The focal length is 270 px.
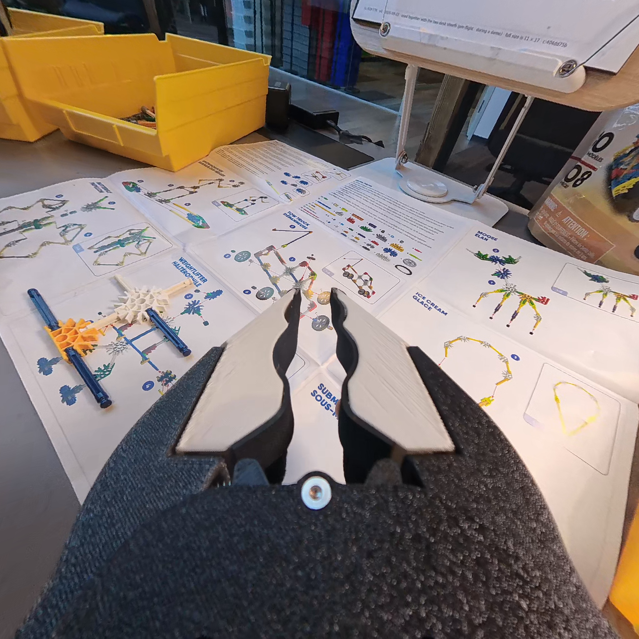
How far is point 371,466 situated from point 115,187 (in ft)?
1.36

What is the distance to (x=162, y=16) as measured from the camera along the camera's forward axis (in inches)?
108.91

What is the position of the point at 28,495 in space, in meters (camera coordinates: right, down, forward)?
(-0.147, 0.088, 0.135)

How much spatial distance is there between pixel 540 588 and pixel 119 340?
23.9 centimetres

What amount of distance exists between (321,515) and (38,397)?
0.682 feet

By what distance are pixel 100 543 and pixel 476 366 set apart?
0.23 metres

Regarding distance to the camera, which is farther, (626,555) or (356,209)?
(356,209)

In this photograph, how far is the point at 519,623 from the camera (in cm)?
3.8

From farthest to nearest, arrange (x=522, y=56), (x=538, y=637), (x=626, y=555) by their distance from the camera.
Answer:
(x=522, y=56), (x=626, y=555), (x=538, y=637)

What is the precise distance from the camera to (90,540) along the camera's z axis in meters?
0.05

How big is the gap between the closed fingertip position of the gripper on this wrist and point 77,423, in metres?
0.16

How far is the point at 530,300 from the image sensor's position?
26.0 centimetres

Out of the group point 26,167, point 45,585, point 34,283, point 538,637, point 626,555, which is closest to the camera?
point 538,637

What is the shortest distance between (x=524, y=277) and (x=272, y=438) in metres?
0.32

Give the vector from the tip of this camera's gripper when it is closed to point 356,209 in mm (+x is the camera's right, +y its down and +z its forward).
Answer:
(50, -132, 205)

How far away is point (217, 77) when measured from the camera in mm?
366

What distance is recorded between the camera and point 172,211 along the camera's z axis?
1.005 feet

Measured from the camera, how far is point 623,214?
275mm

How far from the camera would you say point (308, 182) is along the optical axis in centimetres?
38.8

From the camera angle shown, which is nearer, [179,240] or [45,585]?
[45,585]

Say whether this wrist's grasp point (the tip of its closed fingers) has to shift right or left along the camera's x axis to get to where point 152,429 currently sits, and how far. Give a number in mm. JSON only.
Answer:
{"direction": "left", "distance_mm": 42}

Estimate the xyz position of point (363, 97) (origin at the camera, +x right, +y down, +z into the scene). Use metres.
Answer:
(0.620, -3.152, 3.798)

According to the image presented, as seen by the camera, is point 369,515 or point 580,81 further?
point 580,81

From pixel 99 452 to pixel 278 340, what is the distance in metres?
0.14

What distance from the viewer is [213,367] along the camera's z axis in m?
0.09

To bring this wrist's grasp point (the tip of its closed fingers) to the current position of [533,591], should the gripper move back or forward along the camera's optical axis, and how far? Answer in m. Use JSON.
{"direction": "back", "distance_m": 0.112}

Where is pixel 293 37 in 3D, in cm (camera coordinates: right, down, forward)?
(-39.1, -427.3, 406.1)
